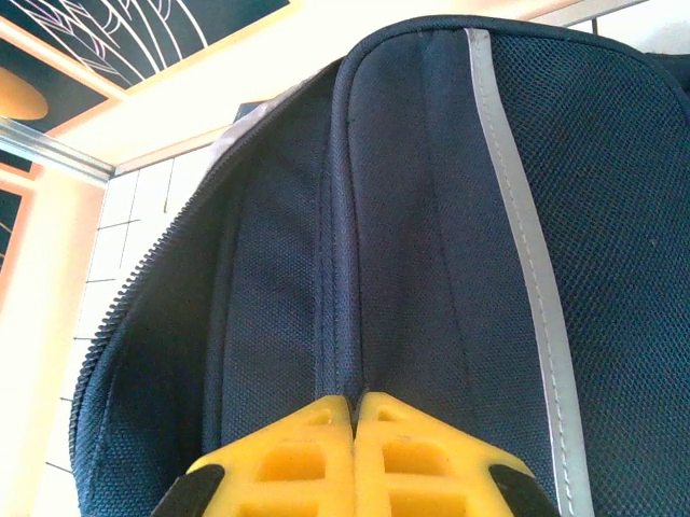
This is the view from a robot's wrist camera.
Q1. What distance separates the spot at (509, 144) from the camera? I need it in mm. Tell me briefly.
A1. Close to 139 mm.

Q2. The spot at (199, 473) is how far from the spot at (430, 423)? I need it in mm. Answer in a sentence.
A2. It's about 39 mm.

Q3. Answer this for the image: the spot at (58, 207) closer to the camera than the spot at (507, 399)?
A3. No

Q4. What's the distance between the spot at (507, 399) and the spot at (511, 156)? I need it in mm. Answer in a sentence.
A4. They're about 76 mm apart.

